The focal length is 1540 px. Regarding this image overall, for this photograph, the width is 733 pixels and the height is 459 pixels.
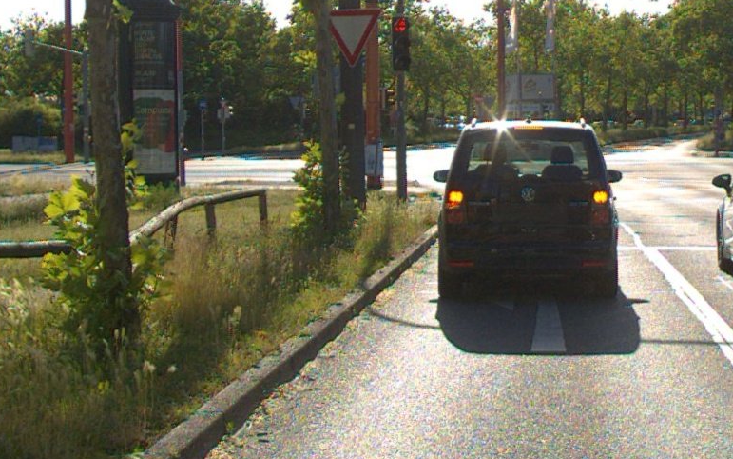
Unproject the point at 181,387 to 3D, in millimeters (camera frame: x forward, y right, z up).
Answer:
(8576, -993, -807)

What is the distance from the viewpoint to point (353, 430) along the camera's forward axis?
8.09 metres

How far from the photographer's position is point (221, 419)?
7.76 m

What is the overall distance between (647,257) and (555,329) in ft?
23.0

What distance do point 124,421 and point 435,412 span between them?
5.76ft

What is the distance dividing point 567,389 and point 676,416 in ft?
3.05

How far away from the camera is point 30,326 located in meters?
8.68

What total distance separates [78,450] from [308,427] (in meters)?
1.68

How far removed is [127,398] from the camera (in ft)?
26.6

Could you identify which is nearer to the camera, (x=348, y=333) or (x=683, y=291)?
(x=348, y=333)

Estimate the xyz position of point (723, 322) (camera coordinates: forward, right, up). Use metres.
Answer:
(12.35, 2.90, -0.73)

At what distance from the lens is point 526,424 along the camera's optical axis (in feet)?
26.8

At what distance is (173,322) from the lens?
10779 millimetres

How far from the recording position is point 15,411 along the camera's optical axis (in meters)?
7.34

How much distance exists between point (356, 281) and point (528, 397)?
552cm

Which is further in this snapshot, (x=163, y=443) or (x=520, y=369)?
(x=520, y=369)

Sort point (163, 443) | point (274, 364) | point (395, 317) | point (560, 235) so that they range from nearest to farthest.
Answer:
point (163, 443) → point (274, 364) → point (395, 317) → point (560, 235)

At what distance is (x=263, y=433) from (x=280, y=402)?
0.83 m

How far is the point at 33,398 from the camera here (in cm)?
724

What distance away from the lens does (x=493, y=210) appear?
1404 cm

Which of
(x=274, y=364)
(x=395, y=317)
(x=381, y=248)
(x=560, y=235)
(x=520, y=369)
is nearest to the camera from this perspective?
(x=274, y=364)

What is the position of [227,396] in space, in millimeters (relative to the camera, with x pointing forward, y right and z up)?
(8391, -728, -841)

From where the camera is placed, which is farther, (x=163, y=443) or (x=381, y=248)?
(x=381, y=248)
